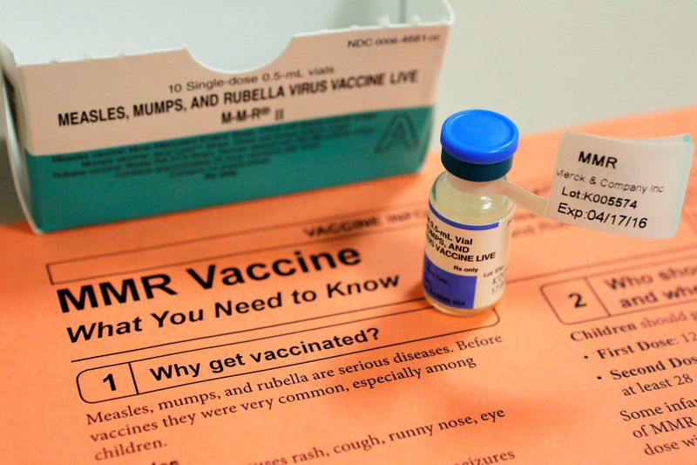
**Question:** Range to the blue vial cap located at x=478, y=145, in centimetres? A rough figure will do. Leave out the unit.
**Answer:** 24

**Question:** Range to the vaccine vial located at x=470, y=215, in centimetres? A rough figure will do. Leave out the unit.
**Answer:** 25

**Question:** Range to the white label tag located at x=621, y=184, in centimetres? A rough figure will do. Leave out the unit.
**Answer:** 23

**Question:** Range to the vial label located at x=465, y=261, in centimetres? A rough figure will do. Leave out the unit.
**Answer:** 25

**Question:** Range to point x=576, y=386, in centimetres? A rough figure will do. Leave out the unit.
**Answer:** 25

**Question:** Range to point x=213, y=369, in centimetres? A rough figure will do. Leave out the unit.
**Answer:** 25

